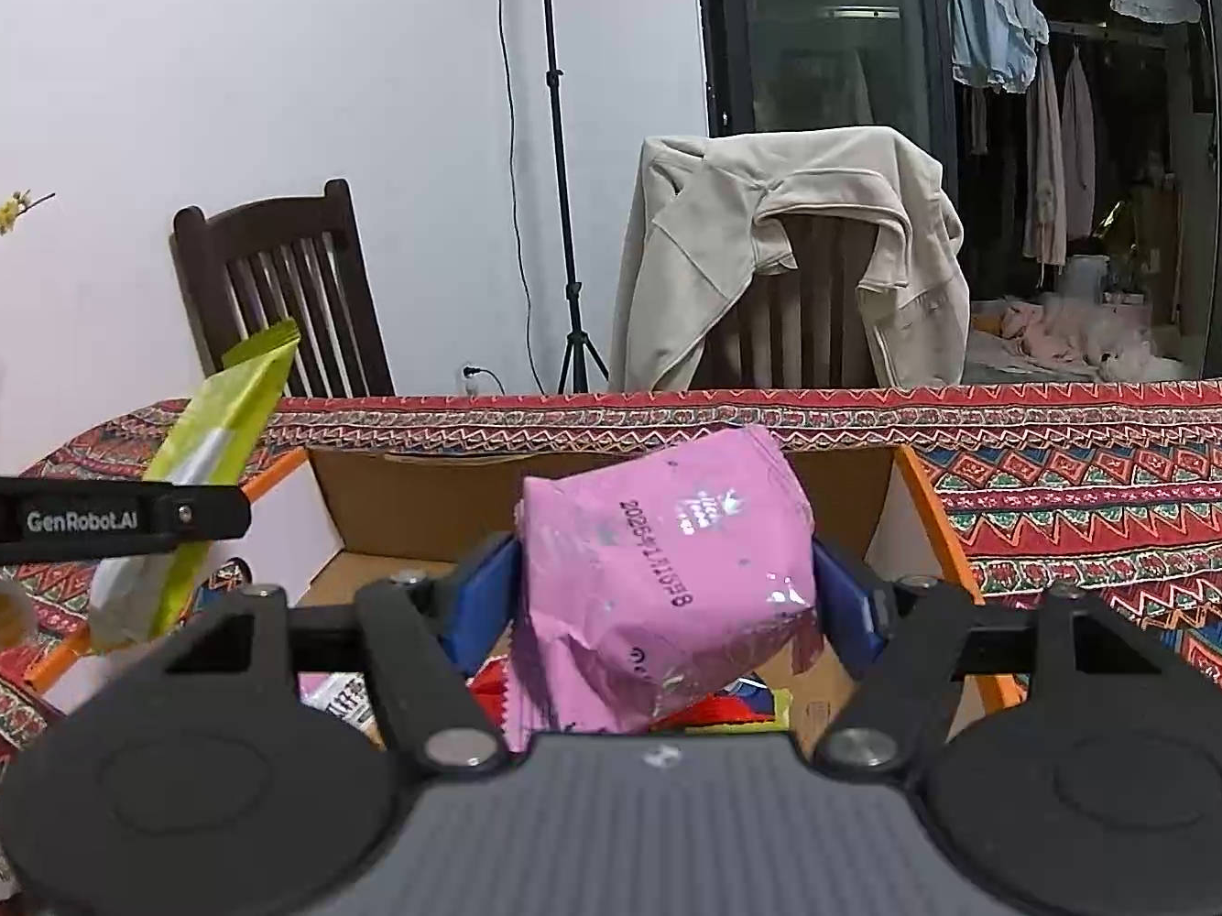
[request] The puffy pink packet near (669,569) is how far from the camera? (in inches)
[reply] Approx. 4.7 inches
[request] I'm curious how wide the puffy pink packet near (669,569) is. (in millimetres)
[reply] Approx. 57 millimetres
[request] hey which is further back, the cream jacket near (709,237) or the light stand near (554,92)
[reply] The light stand
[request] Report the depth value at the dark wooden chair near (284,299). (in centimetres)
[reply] Approx. 92.1 centimetres
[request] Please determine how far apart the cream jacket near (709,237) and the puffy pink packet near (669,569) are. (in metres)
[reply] Approx. 0.969 metres
